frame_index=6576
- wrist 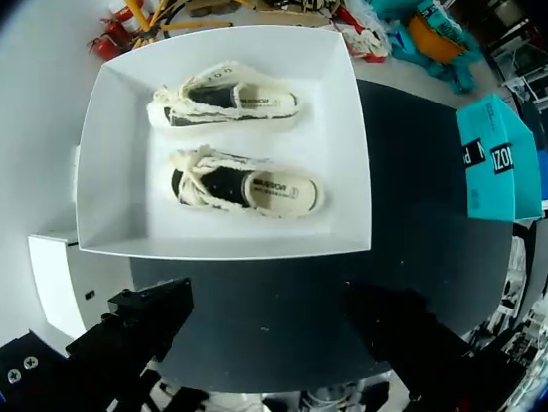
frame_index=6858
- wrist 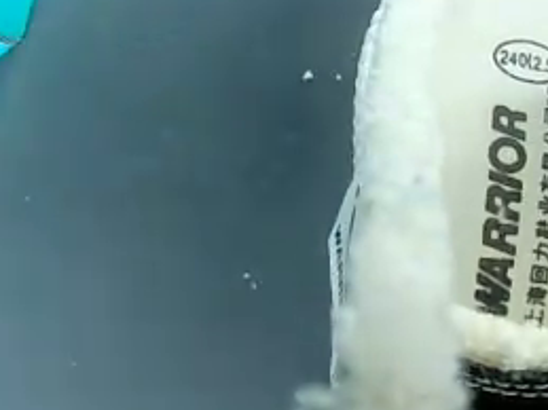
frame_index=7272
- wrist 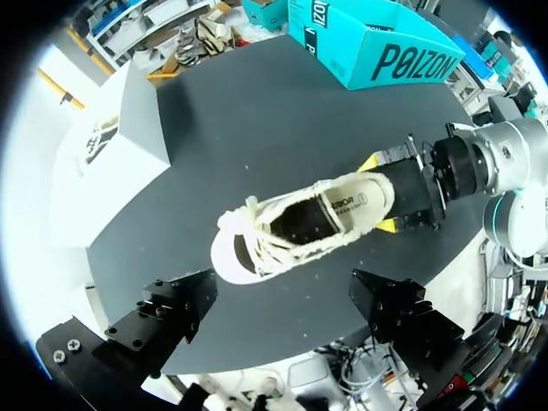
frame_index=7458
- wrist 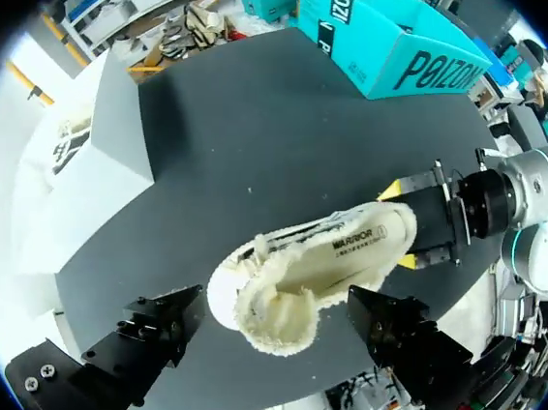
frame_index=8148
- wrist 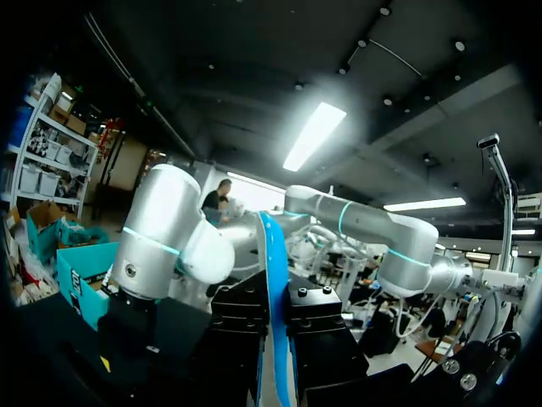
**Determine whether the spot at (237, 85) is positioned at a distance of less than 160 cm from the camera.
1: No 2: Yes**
1

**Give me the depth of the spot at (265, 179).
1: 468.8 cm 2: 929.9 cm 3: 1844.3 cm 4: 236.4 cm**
1

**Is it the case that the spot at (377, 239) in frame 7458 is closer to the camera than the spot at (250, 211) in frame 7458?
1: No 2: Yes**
2

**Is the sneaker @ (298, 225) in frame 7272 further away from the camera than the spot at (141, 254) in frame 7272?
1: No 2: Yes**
1

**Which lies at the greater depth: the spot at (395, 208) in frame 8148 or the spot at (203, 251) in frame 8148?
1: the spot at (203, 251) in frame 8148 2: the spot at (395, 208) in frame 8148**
2

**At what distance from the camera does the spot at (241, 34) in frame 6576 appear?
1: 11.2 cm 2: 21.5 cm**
2

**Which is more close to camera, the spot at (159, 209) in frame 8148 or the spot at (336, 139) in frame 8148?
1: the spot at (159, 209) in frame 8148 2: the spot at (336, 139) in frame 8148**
1

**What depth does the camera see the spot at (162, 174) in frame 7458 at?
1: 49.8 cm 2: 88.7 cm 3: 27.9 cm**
3

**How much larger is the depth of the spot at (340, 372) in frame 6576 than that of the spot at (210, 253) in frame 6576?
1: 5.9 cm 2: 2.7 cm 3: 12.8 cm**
3

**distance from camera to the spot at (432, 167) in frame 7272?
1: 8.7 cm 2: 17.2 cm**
2

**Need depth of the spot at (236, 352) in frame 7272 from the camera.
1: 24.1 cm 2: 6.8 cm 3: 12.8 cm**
1

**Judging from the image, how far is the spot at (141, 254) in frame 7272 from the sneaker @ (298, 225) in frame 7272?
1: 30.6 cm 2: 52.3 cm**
1

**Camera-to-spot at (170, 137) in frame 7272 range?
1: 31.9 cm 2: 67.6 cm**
1

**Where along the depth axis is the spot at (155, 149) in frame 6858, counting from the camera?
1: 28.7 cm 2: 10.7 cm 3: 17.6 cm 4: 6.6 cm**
3

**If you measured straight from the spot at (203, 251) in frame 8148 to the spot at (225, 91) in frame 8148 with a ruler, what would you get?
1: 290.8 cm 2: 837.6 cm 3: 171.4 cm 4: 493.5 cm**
1

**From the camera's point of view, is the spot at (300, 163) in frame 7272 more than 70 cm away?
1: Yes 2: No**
2

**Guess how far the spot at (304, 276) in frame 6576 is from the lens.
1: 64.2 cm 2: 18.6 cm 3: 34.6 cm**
3

